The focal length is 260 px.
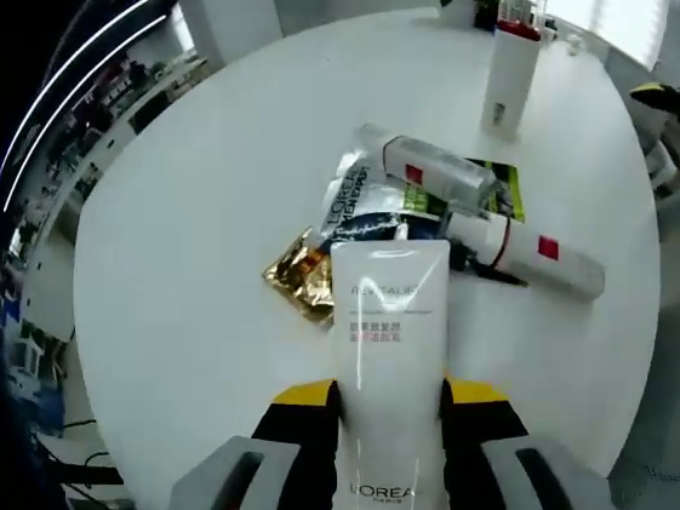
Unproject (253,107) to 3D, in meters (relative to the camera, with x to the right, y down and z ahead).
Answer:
(-0.149, -0.239, 0.352)

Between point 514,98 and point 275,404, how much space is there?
0.281 metres

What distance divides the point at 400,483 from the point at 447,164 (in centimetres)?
18.8

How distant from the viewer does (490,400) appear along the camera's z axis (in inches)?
2.68

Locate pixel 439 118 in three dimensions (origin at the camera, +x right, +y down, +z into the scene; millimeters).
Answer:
(104, -156, 243)

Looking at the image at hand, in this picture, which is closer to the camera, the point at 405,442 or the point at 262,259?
the point at 405,442

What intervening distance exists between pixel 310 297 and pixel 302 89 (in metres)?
0.350

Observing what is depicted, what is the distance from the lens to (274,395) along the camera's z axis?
14.1 centimetres

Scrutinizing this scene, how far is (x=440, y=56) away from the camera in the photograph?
0.363 m

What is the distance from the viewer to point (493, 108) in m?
0.183

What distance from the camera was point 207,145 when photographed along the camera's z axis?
32.1 cm

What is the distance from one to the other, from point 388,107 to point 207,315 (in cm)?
28.8

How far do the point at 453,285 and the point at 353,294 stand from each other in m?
0.081

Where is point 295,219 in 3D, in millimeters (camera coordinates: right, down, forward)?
(-37, -28, 204)

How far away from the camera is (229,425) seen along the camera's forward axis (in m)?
0.135

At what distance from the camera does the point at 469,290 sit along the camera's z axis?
14.6 cm

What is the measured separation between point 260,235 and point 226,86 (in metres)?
0.546

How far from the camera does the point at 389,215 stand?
0.180 meters

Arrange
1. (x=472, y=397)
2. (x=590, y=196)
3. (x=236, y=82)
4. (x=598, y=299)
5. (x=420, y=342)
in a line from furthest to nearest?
1. (x=236, y=82)
2. (x=590, y=196)
3. (x=598, y=299)
4. (x=420, y=342)
5. (x=472, y=397)

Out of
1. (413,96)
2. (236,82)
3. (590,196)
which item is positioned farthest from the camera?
(236,82)

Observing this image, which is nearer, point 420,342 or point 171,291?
point 420,342

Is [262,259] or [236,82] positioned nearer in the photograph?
[262,259]

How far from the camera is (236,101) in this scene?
0.395m
